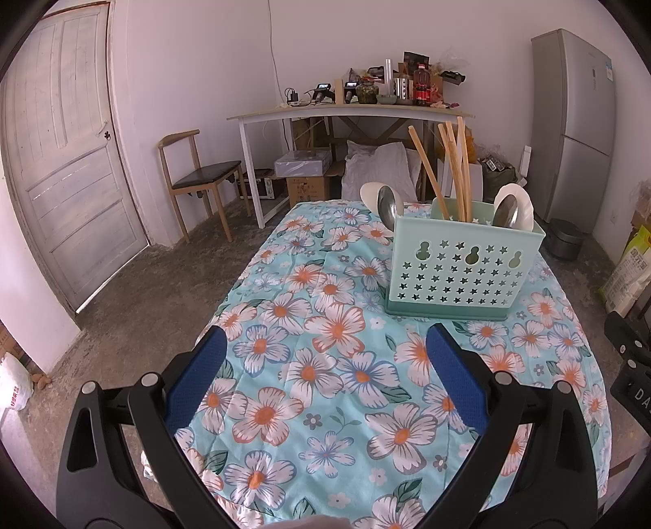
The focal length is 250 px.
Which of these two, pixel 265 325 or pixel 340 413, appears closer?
pixel 340 413

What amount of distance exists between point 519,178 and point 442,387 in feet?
7.37

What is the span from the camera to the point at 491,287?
0.855 ft

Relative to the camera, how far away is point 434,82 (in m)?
1.40

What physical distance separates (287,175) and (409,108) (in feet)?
2.67

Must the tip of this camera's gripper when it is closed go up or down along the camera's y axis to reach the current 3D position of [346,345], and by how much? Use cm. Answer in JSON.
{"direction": "down", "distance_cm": 6.4}

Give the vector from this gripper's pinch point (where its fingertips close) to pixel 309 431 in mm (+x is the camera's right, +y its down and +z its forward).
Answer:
(-17, 126, 62)

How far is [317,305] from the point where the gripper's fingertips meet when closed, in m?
0.19

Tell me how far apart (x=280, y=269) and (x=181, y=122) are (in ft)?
5.22

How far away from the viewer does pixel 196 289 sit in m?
1.10

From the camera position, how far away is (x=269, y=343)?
0.893 ft

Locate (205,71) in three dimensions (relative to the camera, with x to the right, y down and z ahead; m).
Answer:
(-0.911, -1.398, 1.305)

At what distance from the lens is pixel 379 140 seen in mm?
1766

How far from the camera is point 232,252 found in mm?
1355

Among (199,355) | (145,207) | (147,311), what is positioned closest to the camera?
(199,355)

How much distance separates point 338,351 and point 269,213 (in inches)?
59.08

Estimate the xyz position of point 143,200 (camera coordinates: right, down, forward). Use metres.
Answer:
(-1.216, -0.383, 1.289)

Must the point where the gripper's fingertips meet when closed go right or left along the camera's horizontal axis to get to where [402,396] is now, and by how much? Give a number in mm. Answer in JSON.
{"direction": "right", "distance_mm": 76}

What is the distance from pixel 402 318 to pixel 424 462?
0.594ft

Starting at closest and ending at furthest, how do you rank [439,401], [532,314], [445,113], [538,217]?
[439,401], [532,314], [445,113], [538,217]

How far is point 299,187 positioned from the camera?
4.724ft

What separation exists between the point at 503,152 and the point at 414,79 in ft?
3.89

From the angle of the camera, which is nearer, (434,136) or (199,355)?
(199,355)

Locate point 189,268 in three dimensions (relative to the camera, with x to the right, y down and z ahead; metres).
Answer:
(-0.772, 0.053, 1.254)

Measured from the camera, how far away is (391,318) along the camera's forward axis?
30.3 centimetres

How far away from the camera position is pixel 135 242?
138.1 centimetres

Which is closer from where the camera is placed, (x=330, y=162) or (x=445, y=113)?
(x=445, y=113)
